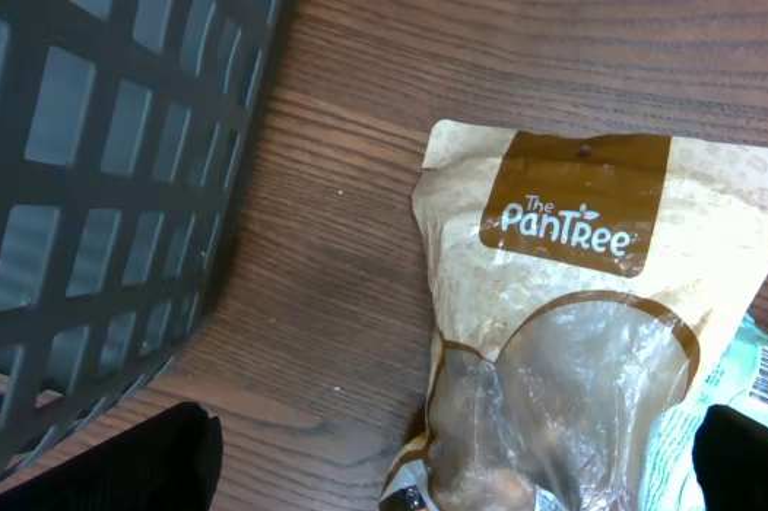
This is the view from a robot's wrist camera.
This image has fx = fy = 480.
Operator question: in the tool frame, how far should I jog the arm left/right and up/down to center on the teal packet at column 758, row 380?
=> 14.5 cm right; 7.0 cm down
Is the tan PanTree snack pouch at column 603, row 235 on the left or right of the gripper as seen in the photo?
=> right
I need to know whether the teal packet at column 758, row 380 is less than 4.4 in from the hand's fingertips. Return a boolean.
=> false
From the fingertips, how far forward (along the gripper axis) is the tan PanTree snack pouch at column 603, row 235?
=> 10.9 cm
